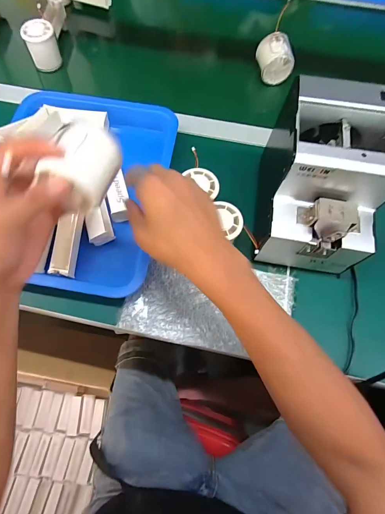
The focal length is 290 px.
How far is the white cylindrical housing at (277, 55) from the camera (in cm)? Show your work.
Opposite edges: (275, 31), (275, 85)
Physical size ≈ 9.9 cm
Size in pixels = 85 - 31 = 54 px
Depth = focal length × physical size / size in pixels = 290 × 9.9 / 54 = 53.2 cm
